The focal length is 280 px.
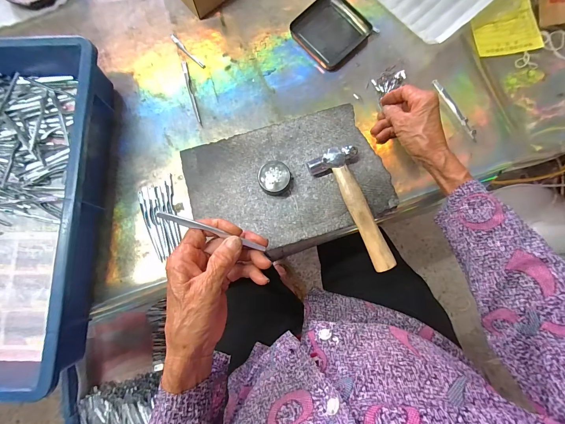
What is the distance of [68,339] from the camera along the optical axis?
0.33 meters

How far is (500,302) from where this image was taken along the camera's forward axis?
300 mm

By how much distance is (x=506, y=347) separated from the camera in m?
0.28

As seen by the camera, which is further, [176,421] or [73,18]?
[73,18]

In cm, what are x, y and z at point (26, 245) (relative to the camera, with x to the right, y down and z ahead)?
(-36.0, 4.7, 39.2)

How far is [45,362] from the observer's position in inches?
11.77

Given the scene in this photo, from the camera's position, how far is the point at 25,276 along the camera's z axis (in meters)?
0.39

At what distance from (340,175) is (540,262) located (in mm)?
215

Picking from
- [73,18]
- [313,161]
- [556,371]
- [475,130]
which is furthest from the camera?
[73,18]

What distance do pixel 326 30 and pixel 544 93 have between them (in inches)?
14.13

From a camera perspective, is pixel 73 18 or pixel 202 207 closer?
pixel 202 207

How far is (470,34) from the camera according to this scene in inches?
18.12

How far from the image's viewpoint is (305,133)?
35.5 cm

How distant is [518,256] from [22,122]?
66.0cm

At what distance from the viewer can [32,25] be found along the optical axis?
46.0 centimetres

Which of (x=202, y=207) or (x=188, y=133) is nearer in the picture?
(x=202, y=207)

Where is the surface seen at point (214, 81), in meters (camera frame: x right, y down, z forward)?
(-0.105, -0.203, 0.434)

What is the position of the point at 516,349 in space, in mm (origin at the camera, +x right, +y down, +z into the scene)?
(233, 137, 277)

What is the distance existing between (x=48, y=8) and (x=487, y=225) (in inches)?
28.75

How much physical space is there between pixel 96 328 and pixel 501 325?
736 mm

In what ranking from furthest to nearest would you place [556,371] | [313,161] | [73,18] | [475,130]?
[73,18]
[475,130]
[313,161]
[556,371]

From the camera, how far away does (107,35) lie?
0.46 meters

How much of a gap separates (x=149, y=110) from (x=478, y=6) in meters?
0.54
